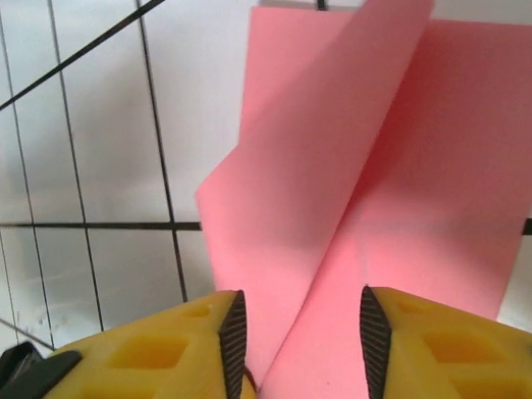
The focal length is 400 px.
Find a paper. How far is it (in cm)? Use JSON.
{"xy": [399, 126], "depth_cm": 11.0}
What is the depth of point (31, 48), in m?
0.277
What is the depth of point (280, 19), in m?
0.132
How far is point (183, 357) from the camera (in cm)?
6.3
